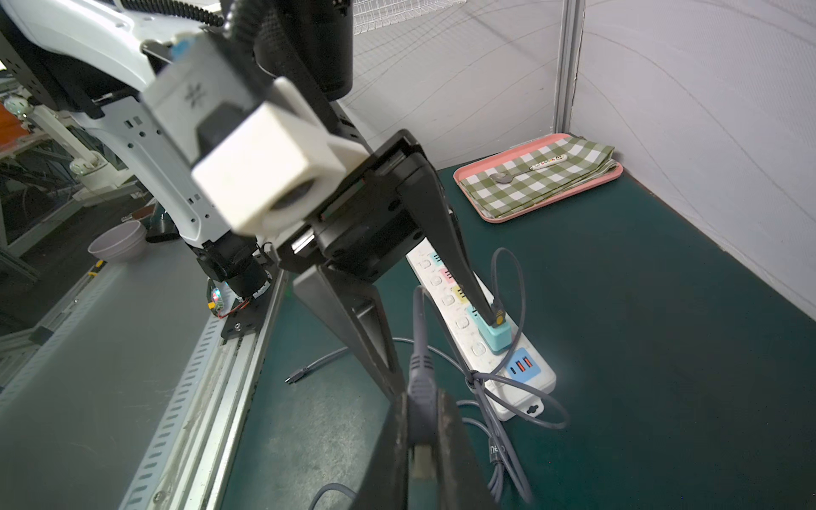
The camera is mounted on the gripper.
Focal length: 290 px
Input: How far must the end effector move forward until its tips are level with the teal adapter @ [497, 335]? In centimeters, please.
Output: The teal adapter @ [497, 335] is 20 cm ahead.
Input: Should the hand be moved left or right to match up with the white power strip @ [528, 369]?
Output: Right, as far as I can tell.
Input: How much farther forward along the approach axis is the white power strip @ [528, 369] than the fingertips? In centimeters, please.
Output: 18 cm from the fingertips.
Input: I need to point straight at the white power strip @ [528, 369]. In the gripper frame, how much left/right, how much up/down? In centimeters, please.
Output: It's 13 cm right and 18 cm down.
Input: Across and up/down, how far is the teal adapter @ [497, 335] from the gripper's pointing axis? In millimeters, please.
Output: Move the gripper 90 mm right and 147 mm down.
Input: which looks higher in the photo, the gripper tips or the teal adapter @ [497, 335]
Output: The teal adapter @ [497, 335] is higher in the photo.
